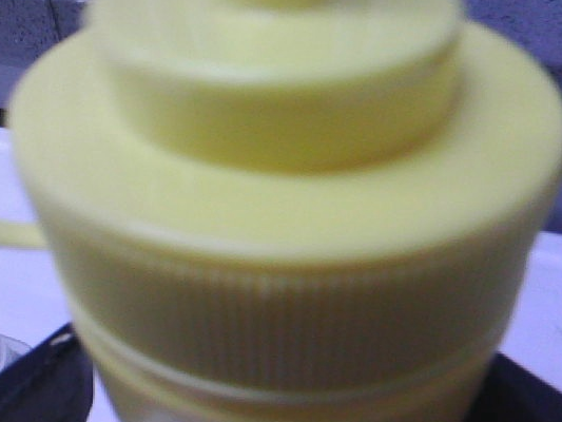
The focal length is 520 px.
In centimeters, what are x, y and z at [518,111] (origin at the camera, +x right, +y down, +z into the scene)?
(4.4, -1.8, 9.9)

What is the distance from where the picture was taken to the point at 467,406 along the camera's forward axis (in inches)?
3.76

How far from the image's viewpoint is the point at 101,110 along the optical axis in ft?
0.192

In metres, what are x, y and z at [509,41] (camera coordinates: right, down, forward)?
(0.105, -0.078, 0.247)

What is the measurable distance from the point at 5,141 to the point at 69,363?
0.301 metres

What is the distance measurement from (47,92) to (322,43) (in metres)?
0.034

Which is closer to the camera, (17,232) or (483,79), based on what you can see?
(483,79)

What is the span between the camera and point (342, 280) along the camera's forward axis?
0.136ft

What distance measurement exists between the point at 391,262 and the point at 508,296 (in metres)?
0.056

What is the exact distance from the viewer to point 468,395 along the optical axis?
94 millimetres

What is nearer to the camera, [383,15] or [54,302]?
[383,15]

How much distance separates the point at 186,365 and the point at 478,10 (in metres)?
0.287

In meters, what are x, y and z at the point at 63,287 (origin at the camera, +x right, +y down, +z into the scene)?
(-0.107, 0.038, 0.253)

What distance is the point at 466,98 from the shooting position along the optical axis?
0.077m

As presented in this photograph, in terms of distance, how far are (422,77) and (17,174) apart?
12.48 inches

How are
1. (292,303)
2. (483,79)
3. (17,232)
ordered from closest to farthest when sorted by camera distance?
(292,303) → (483,79) → (17,232)

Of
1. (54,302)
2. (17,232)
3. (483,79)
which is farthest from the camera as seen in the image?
(17,232)

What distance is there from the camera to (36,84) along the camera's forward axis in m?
0.065

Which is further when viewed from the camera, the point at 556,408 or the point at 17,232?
the point at 17,232

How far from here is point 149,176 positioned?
0.049 meters

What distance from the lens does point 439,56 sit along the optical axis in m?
0.072

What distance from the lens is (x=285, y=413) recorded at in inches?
1.79

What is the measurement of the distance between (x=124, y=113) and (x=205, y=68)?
0.035 ft
